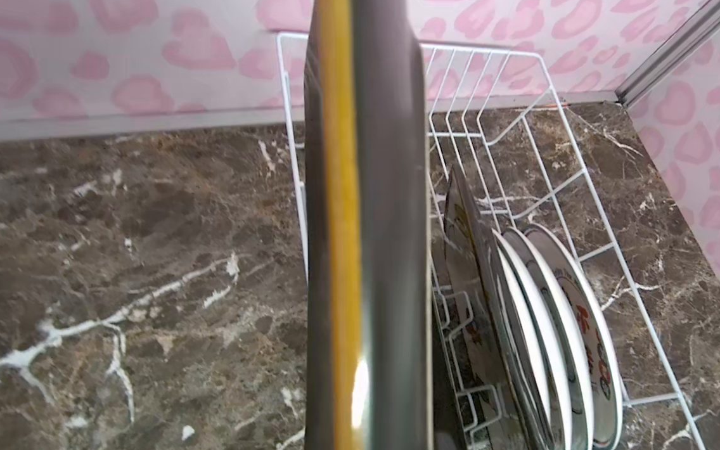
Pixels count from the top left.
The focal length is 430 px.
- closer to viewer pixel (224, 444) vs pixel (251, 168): pixel (224, 444)
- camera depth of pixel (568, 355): 29.1 centimetres
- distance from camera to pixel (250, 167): 49.4 centimetres
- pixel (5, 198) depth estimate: 42.3 centimetres
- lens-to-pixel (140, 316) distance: 40.8 centimetres
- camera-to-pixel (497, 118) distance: 62.7 centimetres
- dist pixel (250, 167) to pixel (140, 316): 17.8 centimetres
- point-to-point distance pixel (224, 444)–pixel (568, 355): 29.2 centimetres
